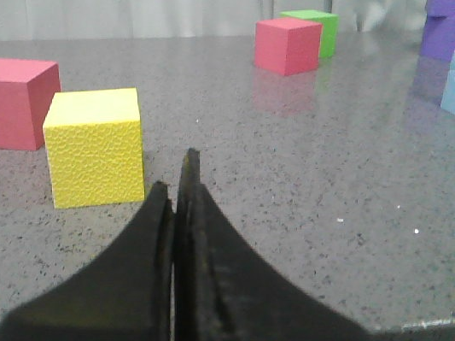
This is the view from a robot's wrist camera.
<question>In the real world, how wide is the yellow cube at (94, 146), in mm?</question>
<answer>59 mm</answer>
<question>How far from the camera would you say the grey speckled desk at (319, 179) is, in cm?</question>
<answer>31.0 cm</answer>
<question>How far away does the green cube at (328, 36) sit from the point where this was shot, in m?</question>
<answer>0.612 m</answer>
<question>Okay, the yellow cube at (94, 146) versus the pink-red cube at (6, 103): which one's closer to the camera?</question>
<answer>The yellow cube</answer>
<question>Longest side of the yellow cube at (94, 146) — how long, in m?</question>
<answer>0.083 m</answer>
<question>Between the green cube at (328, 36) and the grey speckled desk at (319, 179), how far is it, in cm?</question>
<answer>36.1 cm</answer>
